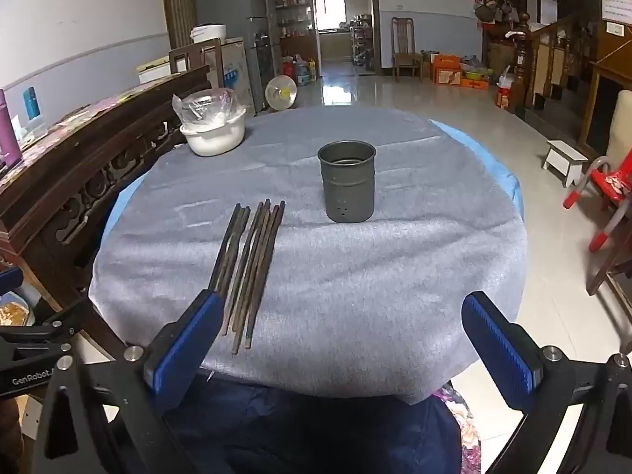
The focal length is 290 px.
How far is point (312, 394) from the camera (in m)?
0.235
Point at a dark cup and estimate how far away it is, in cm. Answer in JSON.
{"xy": [344, 188], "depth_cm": 39.2}
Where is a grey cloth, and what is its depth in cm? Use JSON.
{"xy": [359, 313], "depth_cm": 30.0}
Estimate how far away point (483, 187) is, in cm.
46.7
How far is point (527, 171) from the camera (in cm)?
171.0
